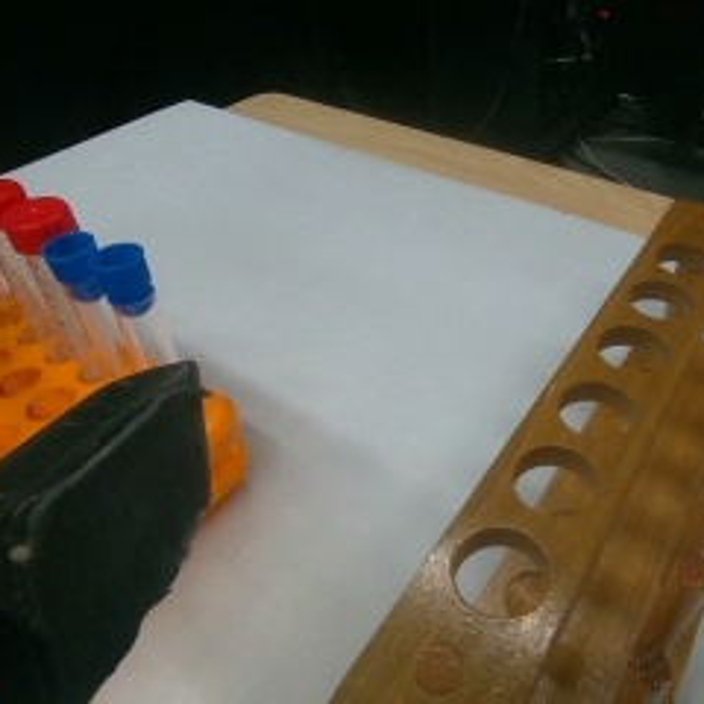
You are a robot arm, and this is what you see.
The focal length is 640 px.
The true length of the blue cap at (121, 268), not its pixel size, is 2.2 cm.
